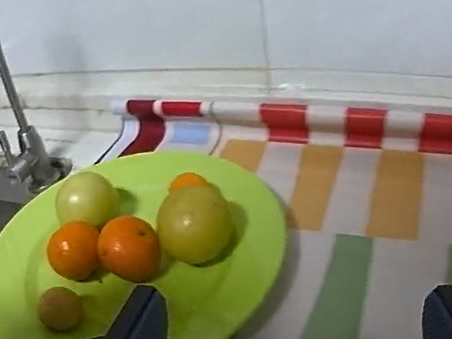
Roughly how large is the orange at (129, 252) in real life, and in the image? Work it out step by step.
Real size ~ 4.1 cm
Opposite edges: (129, 215), (129, 280)
Size in pixels = 280 - 215 = 65 px
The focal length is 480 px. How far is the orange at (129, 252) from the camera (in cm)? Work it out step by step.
Depth = focal length * real size / size in pixels = 480 * 4.1 / 65 = 30.3 cm
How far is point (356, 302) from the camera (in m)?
0.279
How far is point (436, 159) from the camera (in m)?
0.393
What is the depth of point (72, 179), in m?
0.324
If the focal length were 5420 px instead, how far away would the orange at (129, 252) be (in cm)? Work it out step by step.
Depth = focal length * real size / size in pixels = 5420 * 4.1 / 65 = 341.9 cm
